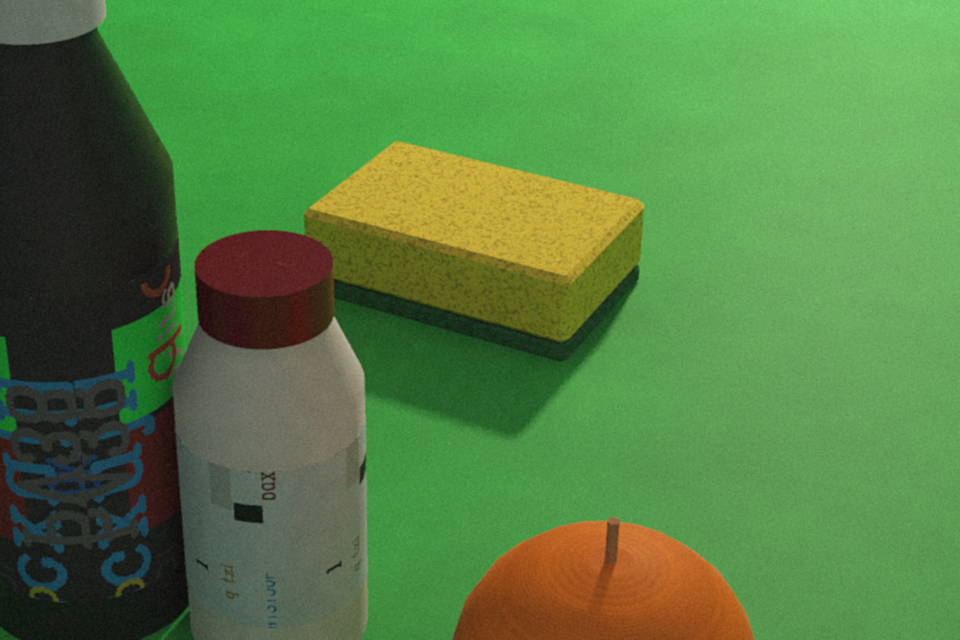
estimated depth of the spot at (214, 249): 41.1 centimeters
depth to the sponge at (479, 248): 56.0 centimeters
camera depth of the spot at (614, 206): 58.5 centimeters
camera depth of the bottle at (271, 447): 40.6 centimeters
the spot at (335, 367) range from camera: 41.1 centimeters
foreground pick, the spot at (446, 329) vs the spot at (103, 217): The spot at (103, 217)
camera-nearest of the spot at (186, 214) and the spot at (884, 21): The spot at (186, 214)
